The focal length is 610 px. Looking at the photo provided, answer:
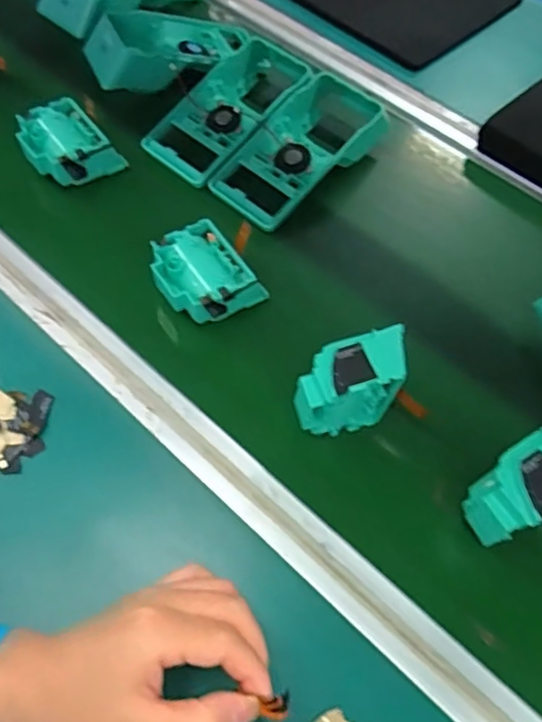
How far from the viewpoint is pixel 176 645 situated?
298mm

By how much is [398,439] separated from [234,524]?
13.9 centimetres

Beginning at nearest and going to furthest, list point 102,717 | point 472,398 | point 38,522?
1. point 102,717
2. point 38,522
3. point 472,398

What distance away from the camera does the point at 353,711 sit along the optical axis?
362mm

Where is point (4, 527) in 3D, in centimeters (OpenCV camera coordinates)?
(-17.6, 10.9, 40.1)

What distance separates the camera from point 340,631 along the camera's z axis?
1.254 feet

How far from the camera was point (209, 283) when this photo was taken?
18.65 inches

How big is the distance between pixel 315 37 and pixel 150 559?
0.628m

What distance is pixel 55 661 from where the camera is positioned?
0.987ft

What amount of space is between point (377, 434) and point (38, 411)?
24.8 cm

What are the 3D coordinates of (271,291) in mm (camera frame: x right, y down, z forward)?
(0, -60, 513)

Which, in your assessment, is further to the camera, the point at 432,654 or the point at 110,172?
the point at 110,172

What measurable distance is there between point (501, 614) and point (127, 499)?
0.258 meters

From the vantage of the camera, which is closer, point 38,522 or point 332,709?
point 332,709

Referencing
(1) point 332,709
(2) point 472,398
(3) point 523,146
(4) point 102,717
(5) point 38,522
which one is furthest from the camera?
(3) point 523,146

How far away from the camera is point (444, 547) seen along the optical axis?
42.4 centimetres

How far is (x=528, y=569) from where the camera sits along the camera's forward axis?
0.423 m

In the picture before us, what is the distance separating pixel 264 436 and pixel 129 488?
0.342 ft

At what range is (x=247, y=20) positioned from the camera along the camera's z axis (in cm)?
71.6

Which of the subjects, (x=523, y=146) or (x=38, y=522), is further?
(x=523, y=146)

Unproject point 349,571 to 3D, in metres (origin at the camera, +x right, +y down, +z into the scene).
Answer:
(0.050, 0.136, 0.402)

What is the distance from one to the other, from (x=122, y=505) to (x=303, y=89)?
0.424 metres

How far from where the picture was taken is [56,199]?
57.3cm
